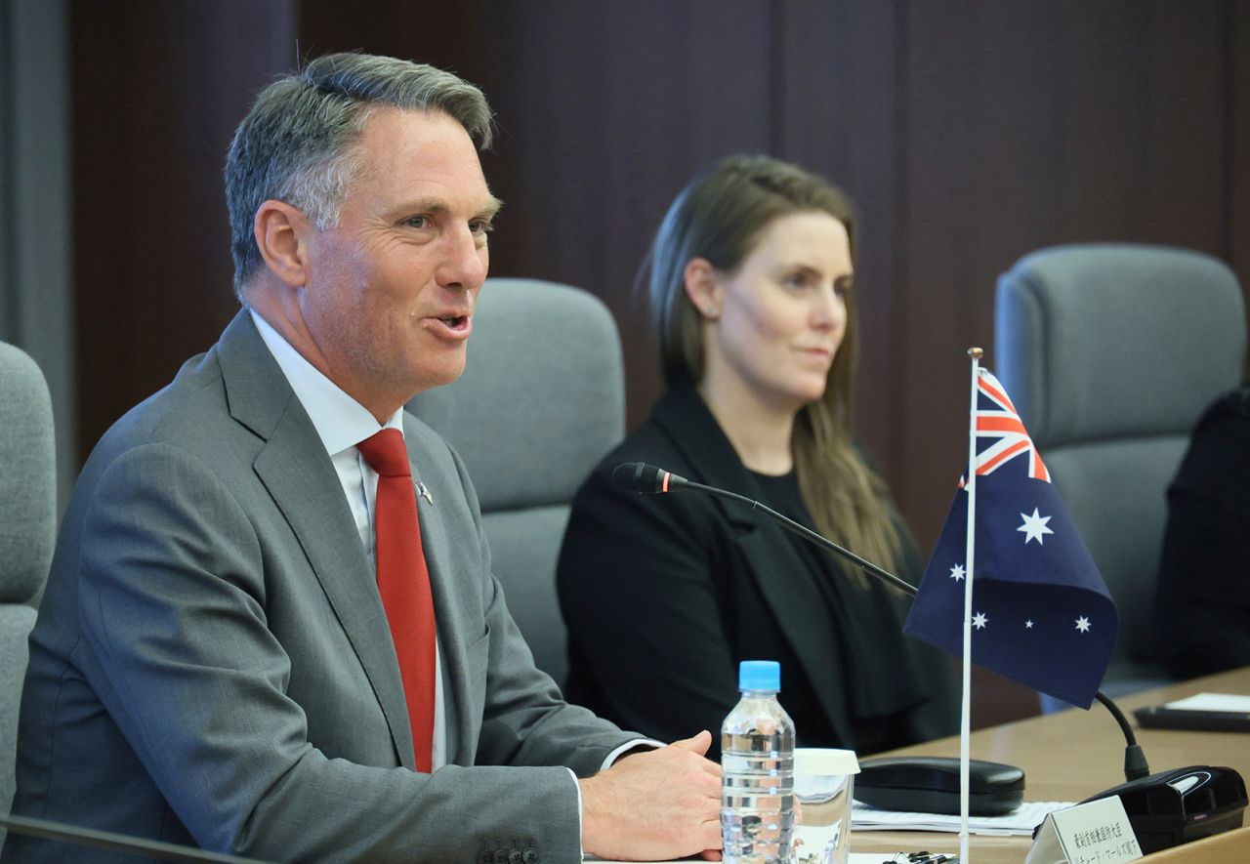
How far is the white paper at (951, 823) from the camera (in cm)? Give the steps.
Opposite edges: (852, 806), (1073, 806)
True size ~ 14.7 cm
Size in the image = 1073 - 852 = 221 px
Focal length ~ 4510 px
Depth = focal length * true size / size in the image = 4510 * 14.7 / 221 = 300.0 cm
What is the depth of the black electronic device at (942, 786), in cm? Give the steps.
Opposite edges: (854, 781), (1024, 791)
True size ~ 11.5 cm
Size in the image = sqrt((1024 - 854)**2 + (791 - 781)**2) = 170 px
Depth = focal length * true size / size in the image = 4510 * 11.5 / 170 = 305.1 cm
